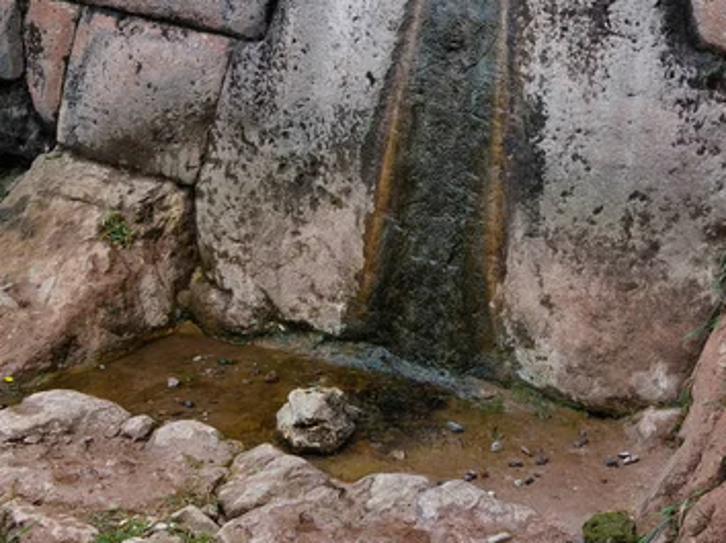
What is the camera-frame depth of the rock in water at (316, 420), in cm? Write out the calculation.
Opposite edges: (275, 420), (357, 420)
Actual span across the view ≈ 21.0 cm
Apparent span = 357 - 275 = 82 px
Focal length ≈ 1190 px
Distance = focal length · actual span / apparent span = 1190 · 21.0 / 82 = 304.8 cm
